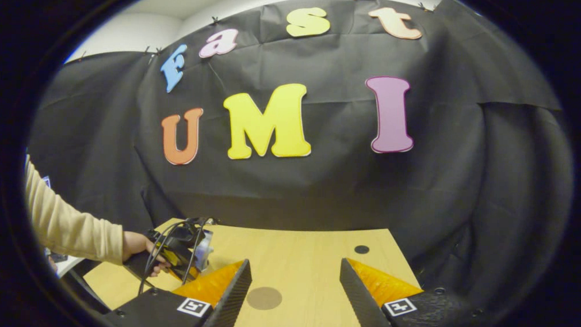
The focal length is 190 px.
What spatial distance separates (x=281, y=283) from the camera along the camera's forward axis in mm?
406

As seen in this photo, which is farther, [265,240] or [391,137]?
[265,240]

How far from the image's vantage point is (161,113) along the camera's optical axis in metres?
0.914

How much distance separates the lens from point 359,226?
67.4cm

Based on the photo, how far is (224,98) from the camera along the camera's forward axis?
772mm

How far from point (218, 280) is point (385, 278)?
0.117m

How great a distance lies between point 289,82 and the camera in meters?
0.670

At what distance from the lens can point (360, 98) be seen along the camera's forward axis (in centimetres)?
58.8

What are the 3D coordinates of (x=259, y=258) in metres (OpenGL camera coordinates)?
(-0.109, -0.355, -0.538)

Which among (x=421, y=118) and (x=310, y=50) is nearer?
(x=421, y=118)

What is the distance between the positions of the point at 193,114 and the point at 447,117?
3.781ft

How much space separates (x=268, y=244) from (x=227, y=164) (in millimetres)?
426

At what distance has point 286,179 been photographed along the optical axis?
0.701 meters

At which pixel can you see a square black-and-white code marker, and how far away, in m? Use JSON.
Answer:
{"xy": [192, 307], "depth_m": 0.054}

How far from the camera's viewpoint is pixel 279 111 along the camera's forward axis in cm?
68.5

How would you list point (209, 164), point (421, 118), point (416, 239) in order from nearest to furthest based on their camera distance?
point (421, 118), point (416, 239), point (209, 164)

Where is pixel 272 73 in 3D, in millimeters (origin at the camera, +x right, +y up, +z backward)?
(-78, 428, -691)

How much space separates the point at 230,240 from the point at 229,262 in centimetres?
16.3
